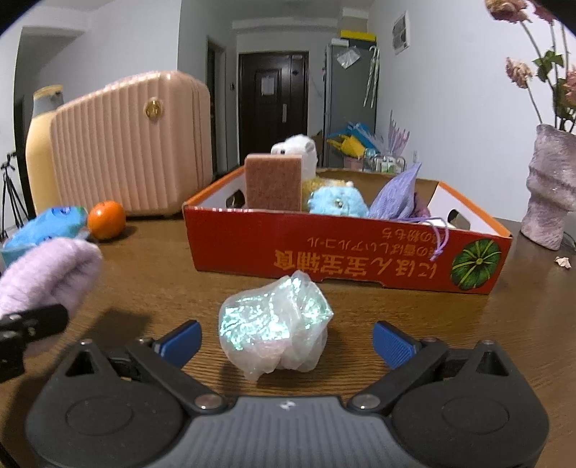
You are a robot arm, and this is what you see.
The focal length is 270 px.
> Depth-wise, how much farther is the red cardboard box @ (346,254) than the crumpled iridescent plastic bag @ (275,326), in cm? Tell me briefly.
It's 9.5 cm deeper.
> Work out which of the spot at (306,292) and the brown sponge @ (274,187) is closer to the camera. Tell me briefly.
The spot at (306,292).
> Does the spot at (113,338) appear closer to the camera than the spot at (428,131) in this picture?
Yes
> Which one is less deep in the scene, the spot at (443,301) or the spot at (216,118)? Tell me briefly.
The spot at (443,301) is closer.
